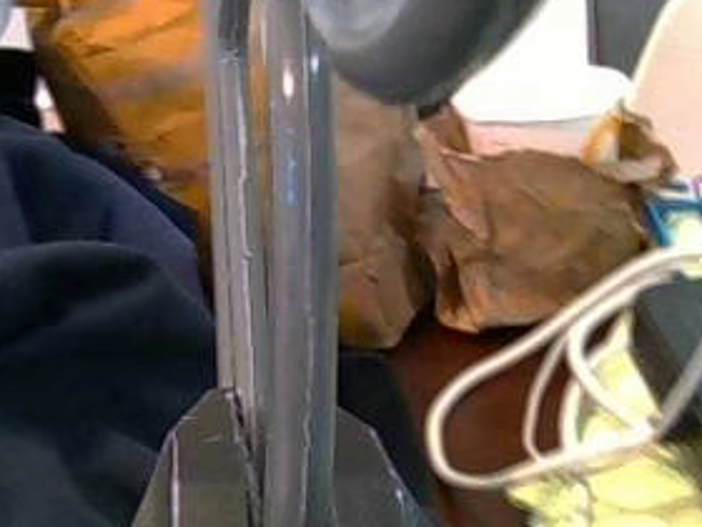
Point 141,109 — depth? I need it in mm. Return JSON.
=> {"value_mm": 494}
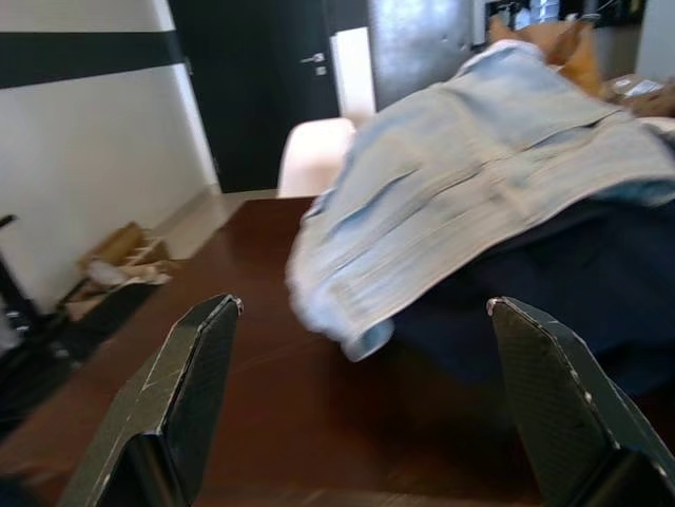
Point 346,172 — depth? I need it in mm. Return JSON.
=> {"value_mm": 429}
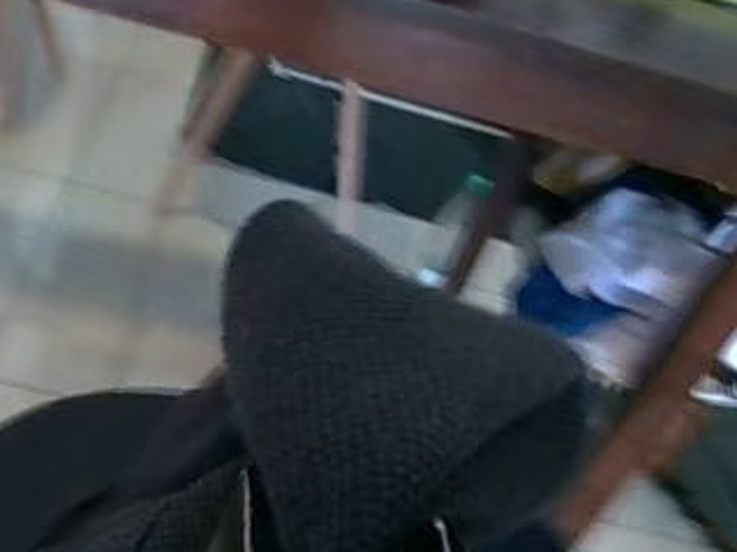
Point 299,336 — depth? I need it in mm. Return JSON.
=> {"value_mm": 98}
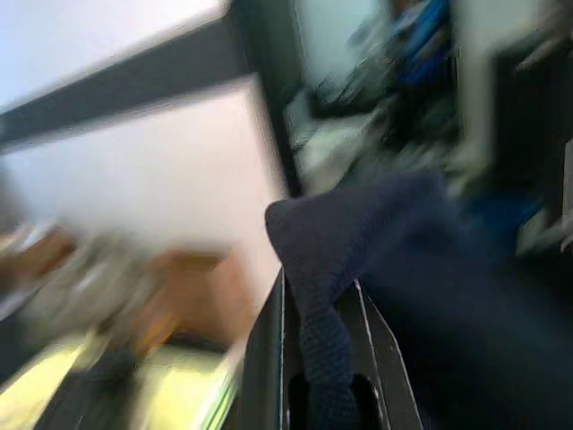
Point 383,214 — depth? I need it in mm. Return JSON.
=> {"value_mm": 83}
